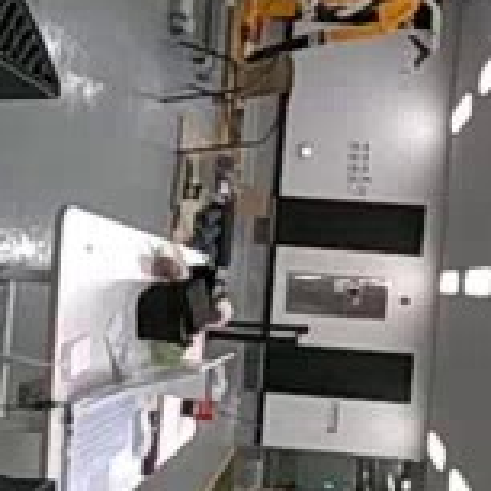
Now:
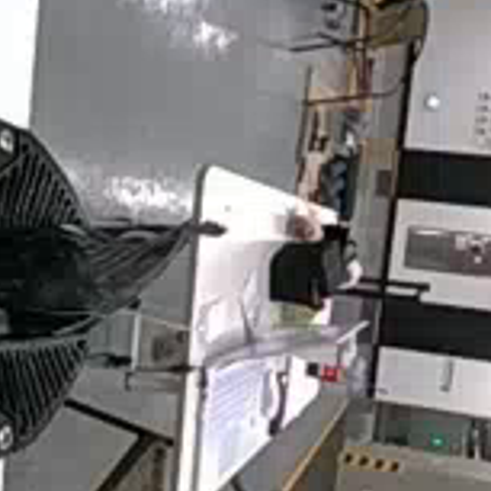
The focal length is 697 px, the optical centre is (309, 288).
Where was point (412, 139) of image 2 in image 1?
[287, 187]
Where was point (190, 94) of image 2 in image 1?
[58, 143]
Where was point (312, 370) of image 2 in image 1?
[187, 409]
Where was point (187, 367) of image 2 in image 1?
[50, 403]
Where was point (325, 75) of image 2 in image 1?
[197, 125]
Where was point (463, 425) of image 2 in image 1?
[352, 466]
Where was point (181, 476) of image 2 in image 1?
out of view
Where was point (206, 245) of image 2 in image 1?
[67, 283]
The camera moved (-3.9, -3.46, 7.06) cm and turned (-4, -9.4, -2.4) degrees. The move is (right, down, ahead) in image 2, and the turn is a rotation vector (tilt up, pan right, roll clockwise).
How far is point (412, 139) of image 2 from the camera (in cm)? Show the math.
Match in image 1: (287, 187)
Lens distortion: small
With the camera's turn undone = (287, 187) rotated by (4, 9.4, 2.4) degrees = (408, 137)
Disparity in x = 408 - 412 = -4 px, too small to triangulate
Estimated depth ≈ 935.3 cm
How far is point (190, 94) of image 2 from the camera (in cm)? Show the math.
Match in image 1: (58, 143)
Lens distortion: small
With the camera's turn undone = (58, 143) rotated by (4, 9.4, 2.4) degrees = (185, 91)
Disparity in x = 185 - 190 = -5 px, too small to triangulate
Estimated depth ≈ 288.1 cm
